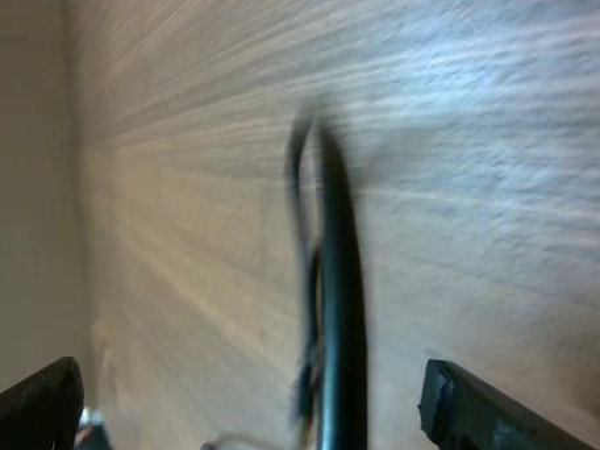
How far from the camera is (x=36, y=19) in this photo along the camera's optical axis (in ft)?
2.037

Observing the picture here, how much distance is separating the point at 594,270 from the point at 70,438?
0.120 meters

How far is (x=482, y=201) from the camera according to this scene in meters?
0.121

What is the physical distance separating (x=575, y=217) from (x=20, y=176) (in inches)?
29.80

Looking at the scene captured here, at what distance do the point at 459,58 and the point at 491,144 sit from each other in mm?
26

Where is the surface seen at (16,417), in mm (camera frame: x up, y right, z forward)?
(-31, -46, 64)

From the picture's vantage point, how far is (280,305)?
21.0cm

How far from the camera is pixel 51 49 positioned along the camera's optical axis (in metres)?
0.641

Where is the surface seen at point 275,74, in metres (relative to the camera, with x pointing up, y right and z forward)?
(0.068, -0.011, 0.192)

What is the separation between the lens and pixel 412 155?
138 millimetres

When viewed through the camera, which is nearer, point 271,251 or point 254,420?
point 271,251

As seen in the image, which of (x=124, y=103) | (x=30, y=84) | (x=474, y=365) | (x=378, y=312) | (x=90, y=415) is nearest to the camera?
(x=474, y=365)

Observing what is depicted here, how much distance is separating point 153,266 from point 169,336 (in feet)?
0.214

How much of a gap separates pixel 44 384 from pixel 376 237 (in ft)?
0.367

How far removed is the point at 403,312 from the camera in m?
0.148

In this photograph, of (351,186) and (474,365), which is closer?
(474,365)

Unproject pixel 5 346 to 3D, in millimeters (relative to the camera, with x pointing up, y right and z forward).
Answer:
(-212, -510, 689)

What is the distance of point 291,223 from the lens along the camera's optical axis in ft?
0.641

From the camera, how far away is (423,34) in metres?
0.130

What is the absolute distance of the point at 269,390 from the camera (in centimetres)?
23.0

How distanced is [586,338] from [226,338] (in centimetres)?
20.1

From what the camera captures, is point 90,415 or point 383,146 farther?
point 90,415

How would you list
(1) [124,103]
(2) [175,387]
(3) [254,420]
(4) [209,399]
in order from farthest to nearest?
(1) [124,103] → (2) [175,387] → (4) [209,399] → (3) [254,420]
